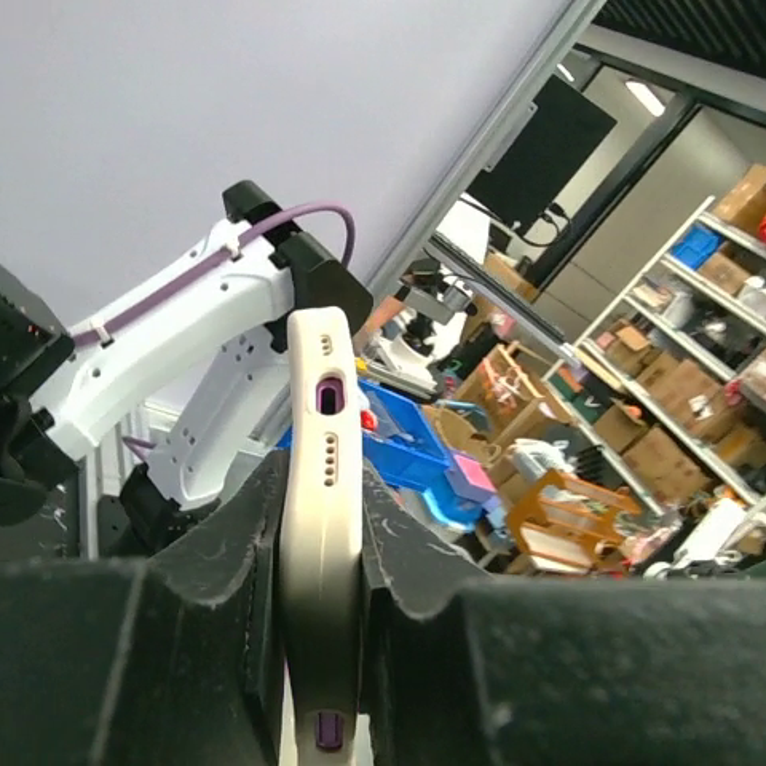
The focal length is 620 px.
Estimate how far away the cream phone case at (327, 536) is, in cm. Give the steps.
Real span ≈ 1.2 cm
Edge pixels: (281, 536), (361, 536)
Span in the image = 361 − 281 = 80 px
Distance = focal length × real span / span in the image = 620 × 1.2 / 80 = 9.3 cm
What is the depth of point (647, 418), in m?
3.741
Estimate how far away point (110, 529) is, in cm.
67.7
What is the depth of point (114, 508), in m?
0.704
